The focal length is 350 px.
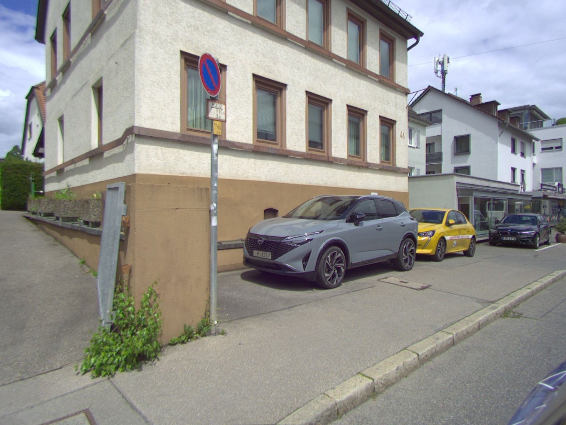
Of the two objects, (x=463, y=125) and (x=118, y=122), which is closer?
(x=118, y=122)

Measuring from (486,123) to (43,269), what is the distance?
1327 inches

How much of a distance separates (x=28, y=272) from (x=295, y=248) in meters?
4.41

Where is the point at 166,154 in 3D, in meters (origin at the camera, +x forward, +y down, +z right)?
(6.64, -1.07, -2.25)

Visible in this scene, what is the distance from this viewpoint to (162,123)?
21.6 ft

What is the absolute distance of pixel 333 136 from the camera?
33.2 ft

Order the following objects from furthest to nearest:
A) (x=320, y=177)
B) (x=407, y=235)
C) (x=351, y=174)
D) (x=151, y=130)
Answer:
(x=351, y=174), (x=320, y=177), (x=407, y=235), (x=151, y=130)

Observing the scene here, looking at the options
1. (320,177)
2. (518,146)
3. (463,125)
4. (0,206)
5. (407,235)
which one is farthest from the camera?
(518,146)

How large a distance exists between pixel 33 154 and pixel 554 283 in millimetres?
18437

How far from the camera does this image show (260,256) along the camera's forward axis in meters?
6.14

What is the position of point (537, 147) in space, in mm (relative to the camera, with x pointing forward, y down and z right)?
(42007, -7272, 29472)

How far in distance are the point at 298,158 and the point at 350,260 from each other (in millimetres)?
3675

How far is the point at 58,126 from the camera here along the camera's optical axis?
11160mm

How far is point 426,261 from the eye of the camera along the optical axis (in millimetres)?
9020

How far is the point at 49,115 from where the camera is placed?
40.4 ft

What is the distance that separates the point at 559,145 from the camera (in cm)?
4065

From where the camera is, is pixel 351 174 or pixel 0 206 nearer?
pixel 351 174

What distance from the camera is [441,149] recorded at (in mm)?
34326

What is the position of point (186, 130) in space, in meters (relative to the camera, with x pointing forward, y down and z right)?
(7.01, -1.58, -1.95)

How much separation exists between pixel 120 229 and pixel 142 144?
331 cm

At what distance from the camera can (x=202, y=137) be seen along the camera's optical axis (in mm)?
7071

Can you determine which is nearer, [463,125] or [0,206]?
[0,206]

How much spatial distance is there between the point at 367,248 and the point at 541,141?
150ft
